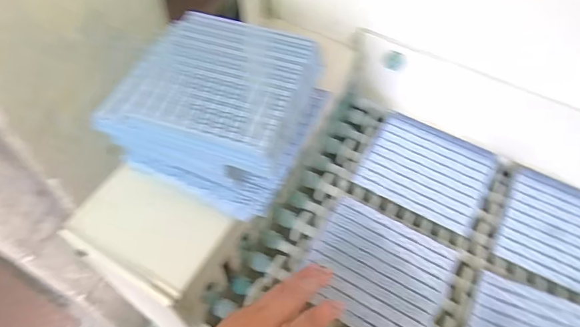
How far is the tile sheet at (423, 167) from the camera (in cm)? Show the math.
Edge pixels: (371, 145), (482, 196)
True span ≈ 17.2 cm
Apparent span = √((482 - 371)² + (196 - 145)²) = 122 px
Focal length ≈ 430 px
Depth = focal length · true span / apparent span = 430 · 17.2 / 122 = 60.6 cm
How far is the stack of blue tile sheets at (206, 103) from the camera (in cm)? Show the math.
Edge pixels: (106, 97), (280, 182)
True span ≈ 20.7 cm
Apparent span = √((280 - 106)² + (182 - 97)²) = 194 px
Depth = focal length · true span / apparent span = 430 · 20.7 / 194 = 45.9 cm
